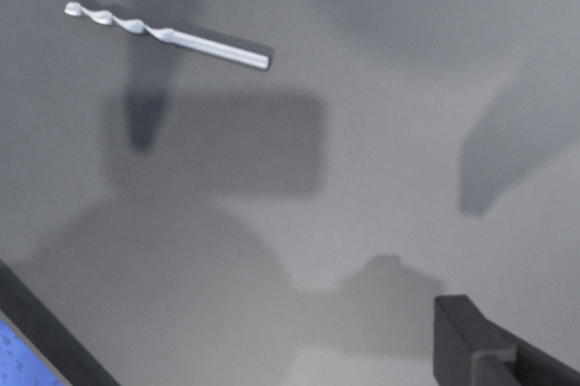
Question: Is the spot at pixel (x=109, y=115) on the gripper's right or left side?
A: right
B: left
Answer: B

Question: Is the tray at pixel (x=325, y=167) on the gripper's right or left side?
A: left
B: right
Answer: B

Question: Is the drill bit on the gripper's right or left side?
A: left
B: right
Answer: A

